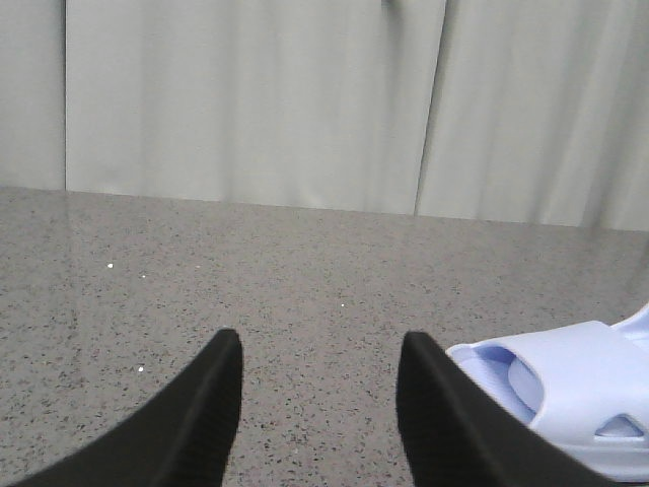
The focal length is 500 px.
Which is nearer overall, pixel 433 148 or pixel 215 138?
pixel 215 138

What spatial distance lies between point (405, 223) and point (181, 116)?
0.301m

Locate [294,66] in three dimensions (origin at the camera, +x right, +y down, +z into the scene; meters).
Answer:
(-0.036, -0.187, 0.599)

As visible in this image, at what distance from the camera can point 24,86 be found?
536mm

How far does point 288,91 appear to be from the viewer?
61.0 centimetres

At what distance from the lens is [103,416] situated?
27.3 centimetres

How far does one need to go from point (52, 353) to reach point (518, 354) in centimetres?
28.9

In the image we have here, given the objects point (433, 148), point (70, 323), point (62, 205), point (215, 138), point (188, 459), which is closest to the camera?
point (188, 459)

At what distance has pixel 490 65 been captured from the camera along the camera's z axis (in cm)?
62.5

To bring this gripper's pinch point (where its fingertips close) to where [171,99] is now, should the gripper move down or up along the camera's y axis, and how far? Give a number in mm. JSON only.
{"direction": "up", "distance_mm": 172}

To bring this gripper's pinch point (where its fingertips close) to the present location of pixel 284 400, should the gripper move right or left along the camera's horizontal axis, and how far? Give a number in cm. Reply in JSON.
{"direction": "left", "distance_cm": 2.4}

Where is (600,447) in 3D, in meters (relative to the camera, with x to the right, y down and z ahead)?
(0.144, 0.118, 0.264)

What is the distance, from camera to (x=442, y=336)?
1.303 ft

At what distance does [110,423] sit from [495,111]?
571 mm

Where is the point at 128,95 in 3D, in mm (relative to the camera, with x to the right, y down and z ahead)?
(-216, -140, 553)

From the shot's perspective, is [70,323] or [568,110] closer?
[70,323]

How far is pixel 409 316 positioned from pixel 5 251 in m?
0.348

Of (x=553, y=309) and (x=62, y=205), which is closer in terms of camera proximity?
(x=553, y=309)

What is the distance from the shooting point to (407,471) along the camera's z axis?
0.872 ft

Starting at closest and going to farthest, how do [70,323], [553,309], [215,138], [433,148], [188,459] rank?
[188,459], [70,323], [553,309], [215,138], [433,148]

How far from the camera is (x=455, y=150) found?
2.153 feet

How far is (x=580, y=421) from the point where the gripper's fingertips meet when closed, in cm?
21.0

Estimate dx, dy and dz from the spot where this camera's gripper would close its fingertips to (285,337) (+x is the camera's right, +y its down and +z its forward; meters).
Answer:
(-0.028, 0.050, 0.249)

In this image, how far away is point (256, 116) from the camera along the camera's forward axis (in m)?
0.619

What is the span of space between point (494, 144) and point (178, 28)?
423 mm

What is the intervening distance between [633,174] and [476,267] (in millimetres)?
359

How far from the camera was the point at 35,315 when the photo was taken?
351 millimetres
